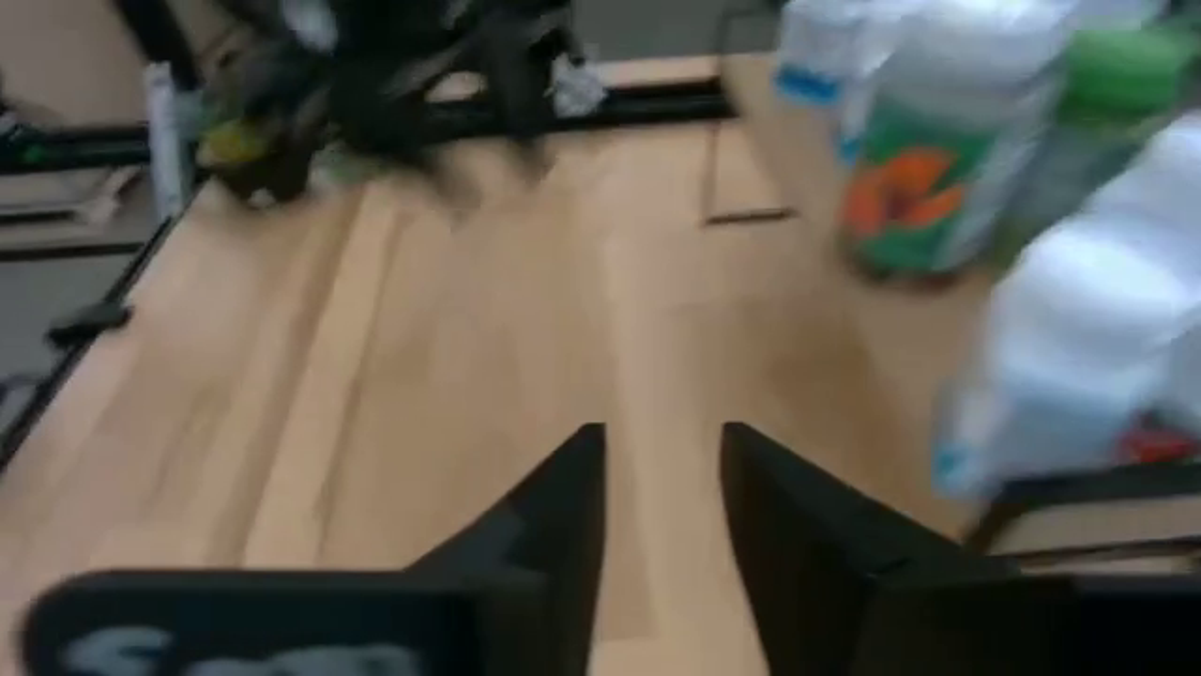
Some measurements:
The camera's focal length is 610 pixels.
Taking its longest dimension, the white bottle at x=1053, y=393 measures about 3 in.
